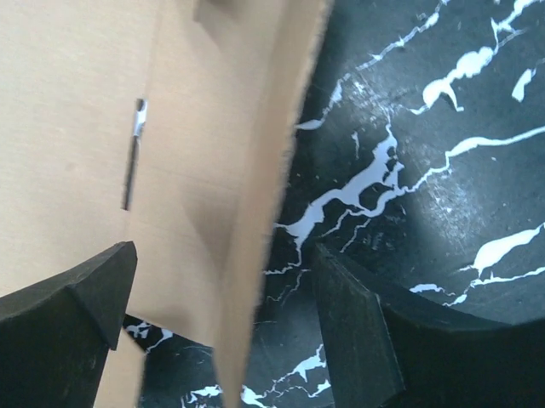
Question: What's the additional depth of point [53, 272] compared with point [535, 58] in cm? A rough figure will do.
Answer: 7

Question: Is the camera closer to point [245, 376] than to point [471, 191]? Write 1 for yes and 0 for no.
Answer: 0

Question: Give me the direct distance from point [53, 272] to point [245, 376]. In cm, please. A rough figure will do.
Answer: 13

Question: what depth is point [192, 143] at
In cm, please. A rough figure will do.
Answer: 18

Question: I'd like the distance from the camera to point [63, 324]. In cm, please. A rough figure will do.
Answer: 8

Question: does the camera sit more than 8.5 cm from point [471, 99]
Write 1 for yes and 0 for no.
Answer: 1

